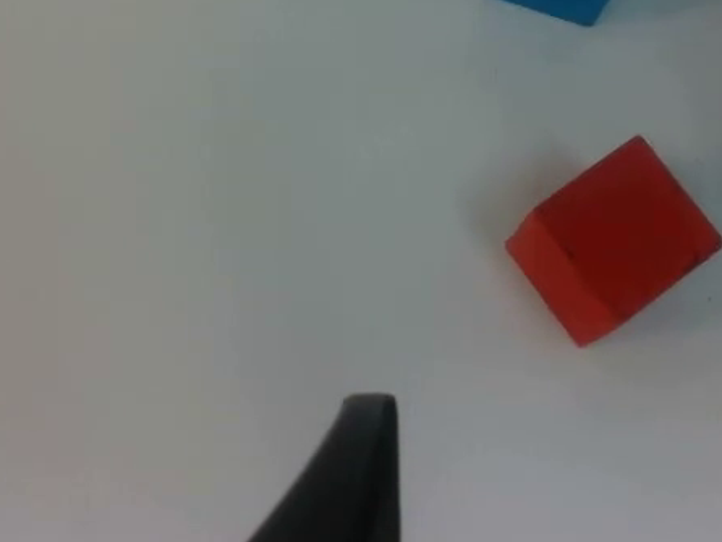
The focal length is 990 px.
Please work out how wide the red cube is.
=> 2.5 inches wide.
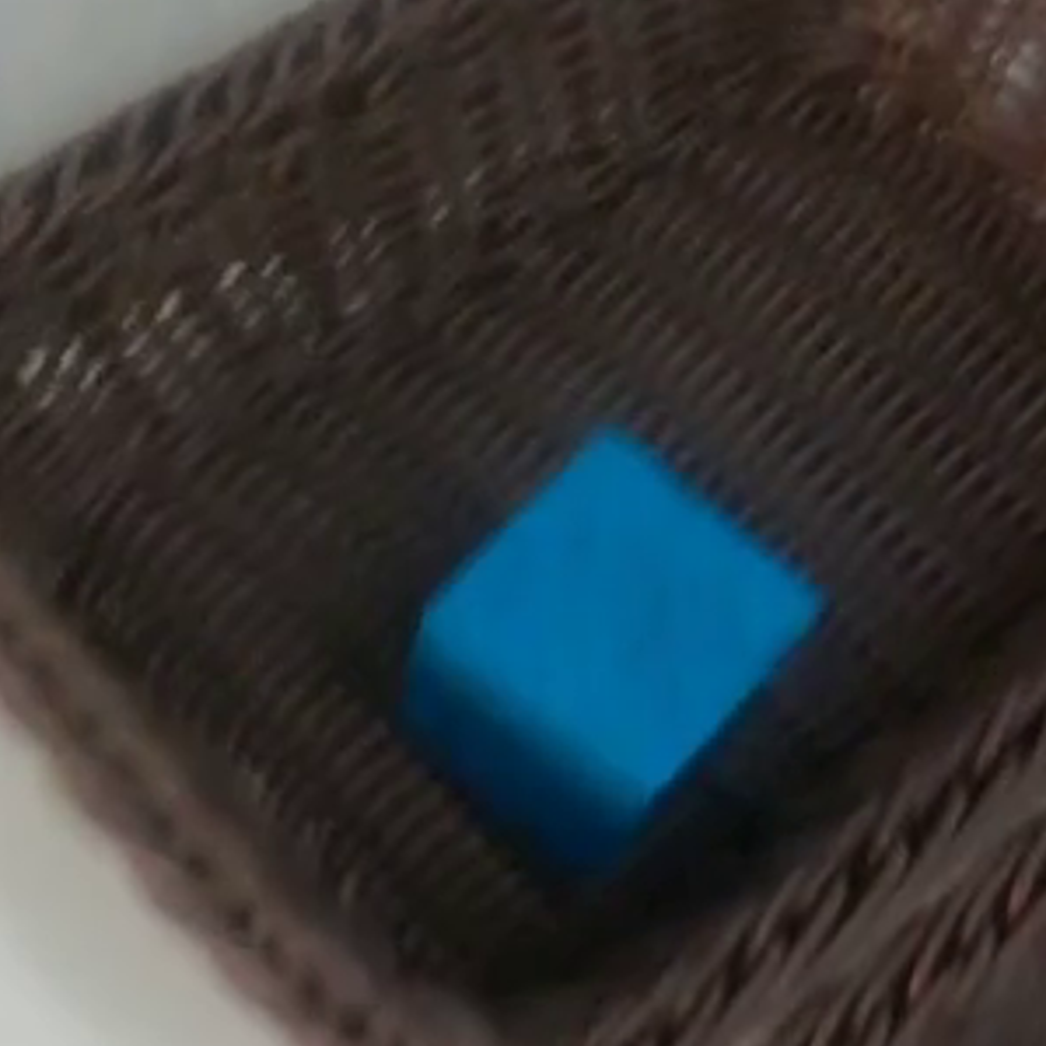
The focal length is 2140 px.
Please work out how wide the blue cube is.
=> 2.7 inches wide.
